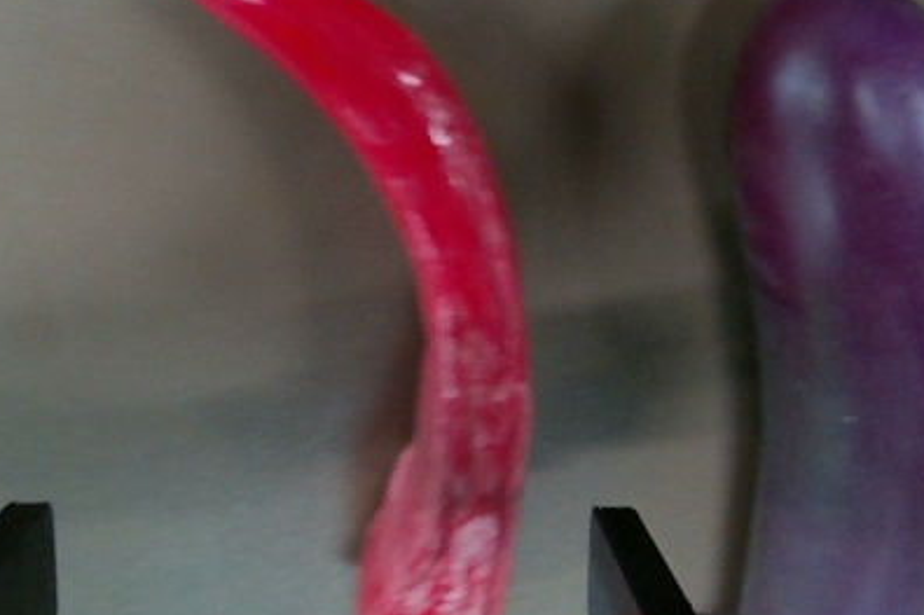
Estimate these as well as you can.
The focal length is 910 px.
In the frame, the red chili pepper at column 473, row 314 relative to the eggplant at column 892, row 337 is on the left.
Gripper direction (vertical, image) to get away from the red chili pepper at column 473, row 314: down.
